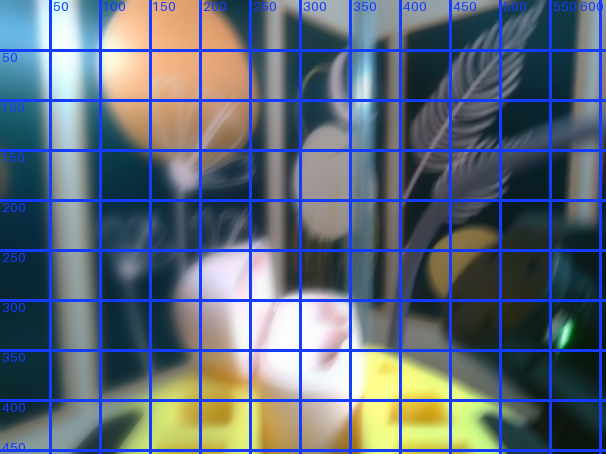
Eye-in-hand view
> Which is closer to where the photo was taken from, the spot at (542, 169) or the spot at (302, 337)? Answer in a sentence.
The spot at (302, 337) is nearer.
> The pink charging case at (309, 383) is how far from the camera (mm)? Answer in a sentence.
I'd say 65 mm.
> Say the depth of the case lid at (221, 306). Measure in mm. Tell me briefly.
Estimated at 69 mm.
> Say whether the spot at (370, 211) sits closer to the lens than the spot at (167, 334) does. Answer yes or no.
no
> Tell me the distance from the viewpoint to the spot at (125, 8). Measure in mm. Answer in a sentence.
I'd estimate 516 mm.
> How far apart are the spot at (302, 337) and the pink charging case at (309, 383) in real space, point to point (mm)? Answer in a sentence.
It's about 14 mm.
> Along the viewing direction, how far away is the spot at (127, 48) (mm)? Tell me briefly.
522 mm or so.
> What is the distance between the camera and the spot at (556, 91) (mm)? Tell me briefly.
Roughly 646 mm.
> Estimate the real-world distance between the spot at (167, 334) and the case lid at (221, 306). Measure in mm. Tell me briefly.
Just about 578 mm.
